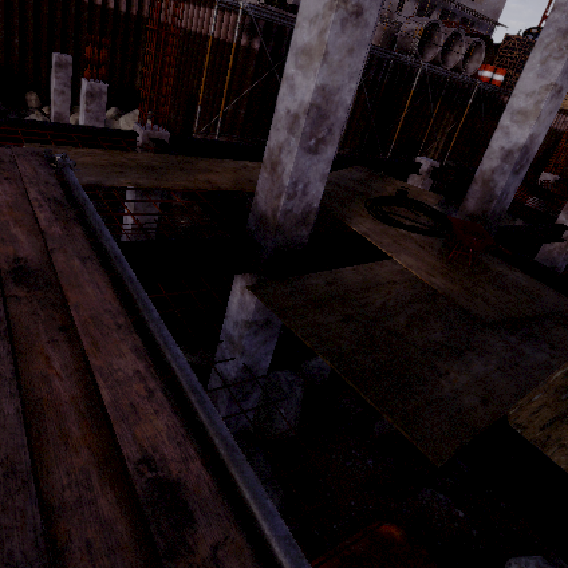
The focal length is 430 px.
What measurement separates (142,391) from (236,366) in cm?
522

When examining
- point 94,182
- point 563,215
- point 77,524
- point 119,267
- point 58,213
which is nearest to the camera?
point 77,524

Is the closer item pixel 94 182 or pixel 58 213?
pixel 58 213

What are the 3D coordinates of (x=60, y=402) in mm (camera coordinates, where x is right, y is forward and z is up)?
(-603, 1163, -315)

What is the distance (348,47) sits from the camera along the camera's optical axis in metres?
4.45

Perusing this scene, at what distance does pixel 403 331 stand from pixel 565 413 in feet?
23.0

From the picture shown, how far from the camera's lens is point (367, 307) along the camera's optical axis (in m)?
4.81

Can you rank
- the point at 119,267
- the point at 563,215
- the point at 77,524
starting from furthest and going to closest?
the point at 563,215, the point at 119,267, the point at 77,524

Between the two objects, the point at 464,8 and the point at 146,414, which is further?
the point at 464,8

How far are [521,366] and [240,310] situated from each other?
3473mm

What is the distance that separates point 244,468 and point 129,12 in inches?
853

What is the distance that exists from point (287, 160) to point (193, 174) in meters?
2.80

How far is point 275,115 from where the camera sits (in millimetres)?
5044

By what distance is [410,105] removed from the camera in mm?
18885

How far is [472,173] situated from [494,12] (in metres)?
50.3

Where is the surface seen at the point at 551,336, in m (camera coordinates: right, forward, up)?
(3.23, 5.39, -0.62)

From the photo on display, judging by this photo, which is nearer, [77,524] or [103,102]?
[77,524]

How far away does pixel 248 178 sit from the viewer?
308 inches

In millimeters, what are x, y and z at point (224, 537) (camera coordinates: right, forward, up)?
(-130, 962, -539)

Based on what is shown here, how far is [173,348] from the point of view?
4.85 feet

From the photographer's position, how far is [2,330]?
130 cm

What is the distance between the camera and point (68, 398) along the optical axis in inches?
46.5

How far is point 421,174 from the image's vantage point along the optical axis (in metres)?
14.9
